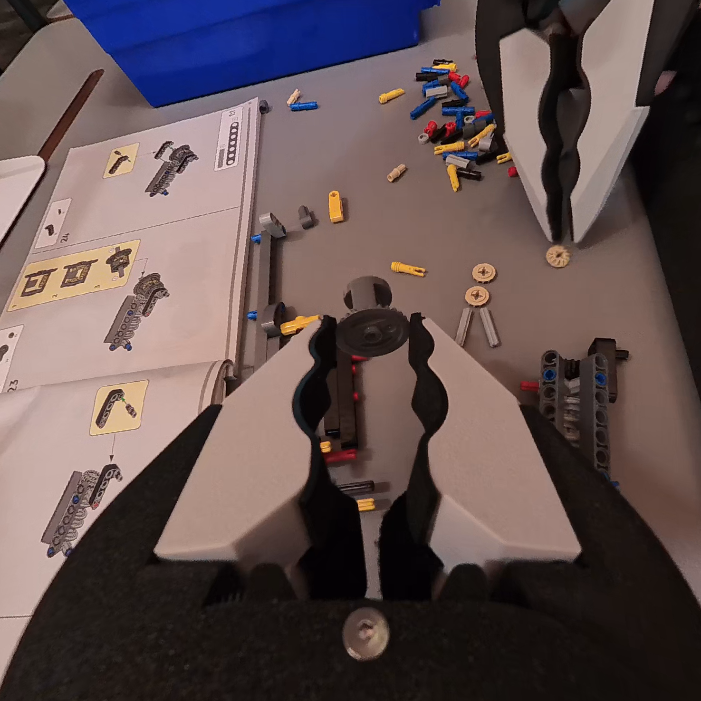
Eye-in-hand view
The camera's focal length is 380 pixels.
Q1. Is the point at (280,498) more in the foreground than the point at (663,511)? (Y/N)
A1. Y

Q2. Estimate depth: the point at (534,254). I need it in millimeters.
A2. approximately 218 millimetres

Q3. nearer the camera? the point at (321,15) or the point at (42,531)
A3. the point at (42,531)

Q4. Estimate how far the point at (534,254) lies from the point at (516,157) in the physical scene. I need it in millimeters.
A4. approximately 53 millimetres

